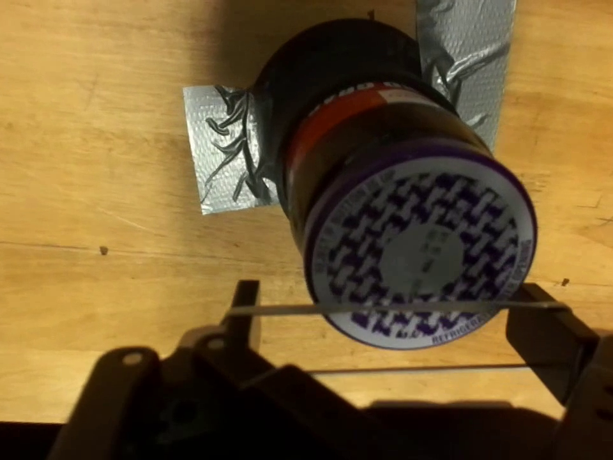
Prompt: How far from the camera would you say pixel column 179, row 292 is in inches? Just the number.
Response: 11.4

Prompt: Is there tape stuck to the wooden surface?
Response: Yes, there is silver tape stuck to the wood.

Prompt: How much further from the camera does pixel column 485, row 344 appear to be than pixel column 240, row 154 in inches? Just the number.
Response: 3.2

Prompt: Pixel column 348, row 20 or pixel column 233, row 308: which one is farther away from the camera?
Response: pixel column 348, row 20

Prompt: Estimate the real-world distance between pixel column 179, row 292 and the purple-and-white patterned lid @ column 423, row 256. Use inches. Just the number.
Response: 7.6

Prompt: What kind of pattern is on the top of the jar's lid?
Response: A woven, basket-like pattern

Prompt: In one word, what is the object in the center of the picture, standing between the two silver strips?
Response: Jar

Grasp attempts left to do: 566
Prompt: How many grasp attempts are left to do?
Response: There are 566 grasp attempts left to do.

